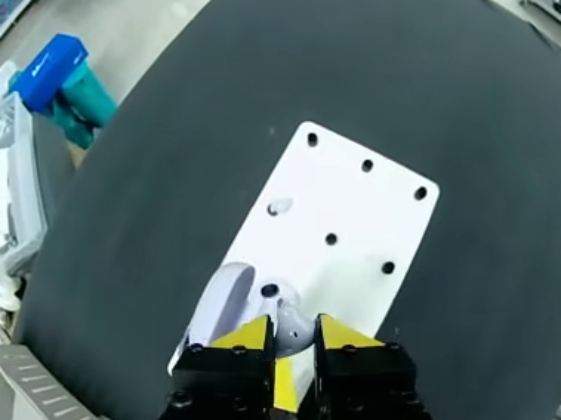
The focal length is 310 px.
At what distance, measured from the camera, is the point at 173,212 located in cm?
31.8

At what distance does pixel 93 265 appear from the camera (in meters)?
0.315

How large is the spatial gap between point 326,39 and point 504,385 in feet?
1.541

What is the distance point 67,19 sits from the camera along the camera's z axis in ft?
4.972

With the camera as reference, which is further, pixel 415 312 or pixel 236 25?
pixel 236 25

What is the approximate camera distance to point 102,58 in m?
1.362

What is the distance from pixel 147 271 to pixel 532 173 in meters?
0.460

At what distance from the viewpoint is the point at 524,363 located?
24.4 cm

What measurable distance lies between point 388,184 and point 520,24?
411 millimetres

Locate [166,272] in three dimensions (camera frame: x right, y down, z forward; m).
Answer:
(-0.118, 0.066, 0.305)

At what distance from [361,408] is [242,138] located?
0.297 m

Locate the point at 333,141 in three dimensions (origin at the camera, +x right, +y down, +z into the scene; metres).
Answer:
(0.054, -0.070, 0.308)

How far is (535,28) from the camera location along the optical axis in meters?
0.333

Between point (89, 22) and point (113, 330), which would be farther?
point (89, 22)

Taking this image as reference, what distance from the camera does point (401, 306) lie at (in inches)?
10.88

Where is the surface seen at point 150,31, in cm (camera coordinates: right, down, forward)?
(-70.0, -93.1, 135.1)

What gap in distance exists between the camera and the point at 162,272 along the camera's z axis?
305 millimetres

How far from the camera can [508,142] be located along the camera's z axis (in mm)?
299

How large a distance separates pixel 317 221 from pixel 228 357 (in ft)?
0.712

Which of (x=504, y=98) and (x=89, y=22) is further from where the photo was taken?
(x=89, y=22)

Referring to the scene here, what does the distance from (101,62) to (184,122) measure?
1.502m

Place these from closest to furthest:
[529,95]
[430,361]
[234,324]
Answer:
1. [234,324]
2. [430,361]
3. [529,95]

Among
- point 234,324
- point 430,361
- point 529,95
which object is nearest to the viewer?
point 234,324
